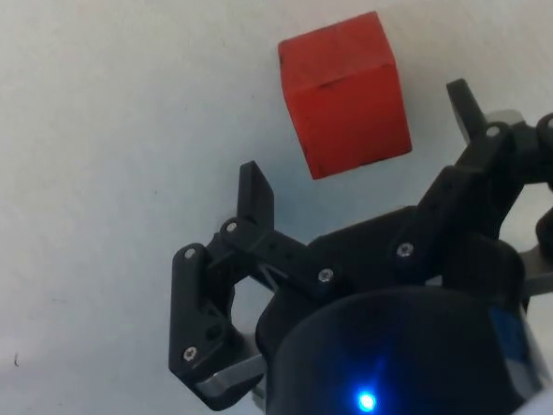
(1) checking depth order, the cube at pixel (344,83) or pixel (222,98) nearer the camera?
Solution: the cube at pixel (344,83)
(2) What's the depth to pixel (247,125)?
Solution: 31 cm
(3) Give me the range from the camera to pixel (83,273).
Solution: 37 cm
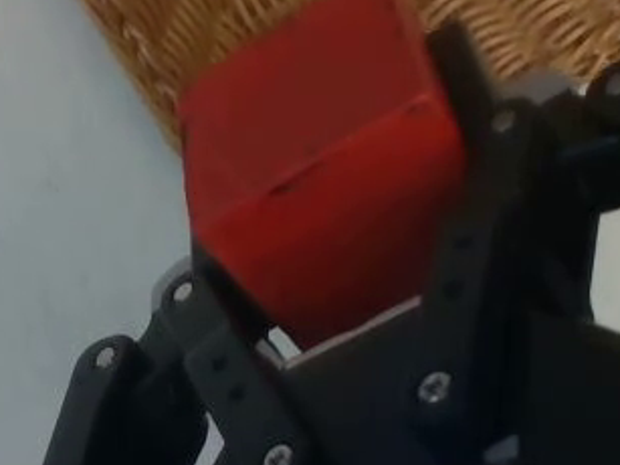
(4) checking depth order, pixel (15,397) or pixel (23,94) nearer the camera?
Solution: pixel (23,94)
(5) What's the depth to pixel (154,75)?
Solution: 41 cm
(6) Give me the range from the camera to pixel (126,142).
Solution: 49 cm
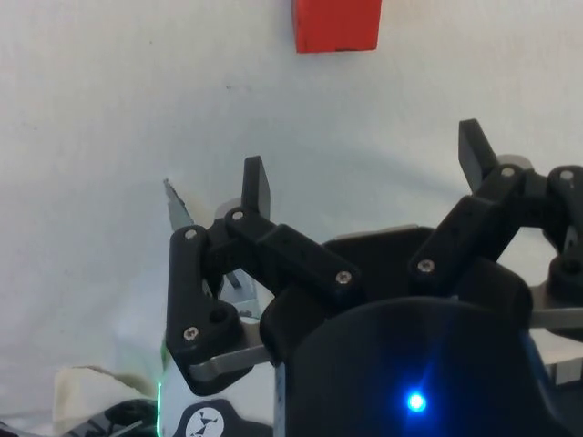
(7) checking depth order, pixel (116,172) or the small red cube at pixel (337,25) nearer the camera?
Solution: the small red cube at pixel (337,25)
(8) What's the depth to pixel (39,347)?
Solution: 61 cm
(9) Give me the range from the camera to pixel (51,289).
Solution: 55 cm
